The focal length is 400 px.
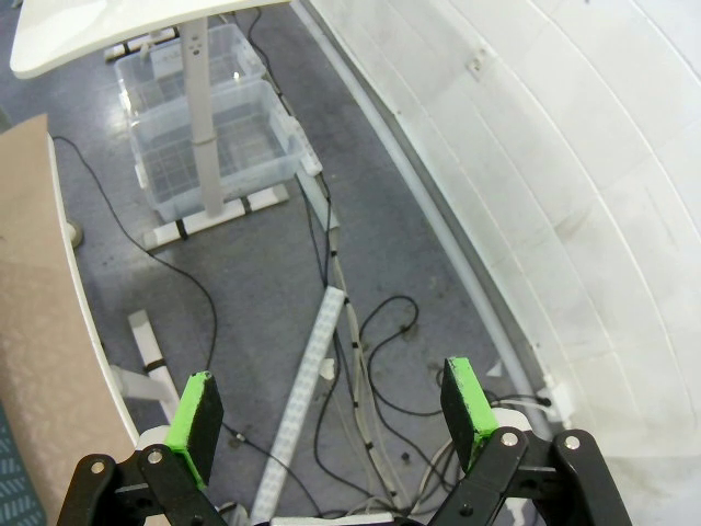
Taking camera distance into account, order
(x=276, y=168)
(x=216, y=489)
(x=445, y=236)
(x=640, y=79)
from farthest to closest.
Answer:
(x=445, y=236), (x=276, y=168), (x=216, y=489), (x=640, y=79)

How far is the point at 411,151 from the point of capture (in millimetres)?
1451

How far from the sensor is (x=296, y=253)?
128.9cm

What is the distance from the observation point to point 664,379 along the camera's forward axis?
30.83 inches

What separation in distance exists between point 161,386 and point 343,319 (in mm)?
599

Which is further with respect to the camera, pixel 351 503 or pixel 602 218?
pixel 351 503

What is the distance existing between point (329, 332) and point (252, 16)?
153.8 centimetres

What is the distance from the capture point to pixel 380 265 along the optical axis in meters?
1.336

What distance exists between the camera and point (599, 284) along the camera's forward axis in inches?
36.19

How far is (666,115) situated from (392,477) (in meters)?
1.210

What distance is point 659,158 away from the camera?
63.6cm

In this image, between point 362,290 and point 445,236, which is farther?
point 445,236

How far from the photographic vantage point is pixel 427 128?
1.326 metres

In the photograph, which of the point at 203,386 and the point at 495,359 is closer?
the point at 203,386

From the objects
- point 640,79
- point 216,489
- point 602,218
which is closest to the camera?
point 640,79

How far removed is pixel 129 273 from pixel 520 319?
130.3 cm

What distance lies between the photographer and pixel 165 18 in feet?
1.347

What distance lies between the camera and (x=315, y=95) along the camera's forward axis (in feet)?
4.981

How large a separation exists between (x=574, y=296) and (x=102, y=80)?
1973 millimetres

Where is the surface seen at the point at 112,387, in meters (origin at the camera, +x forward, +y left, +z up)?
(0.279, 0.196, -0.092)

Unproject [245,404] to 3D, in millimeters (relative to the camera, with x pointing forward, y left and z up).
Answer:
(1112, 309, -383)

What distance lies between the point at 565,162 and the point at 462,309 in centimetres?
63.8

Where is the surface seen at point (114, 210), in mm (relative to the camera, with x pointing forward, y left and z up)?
(1203, 816, 223)
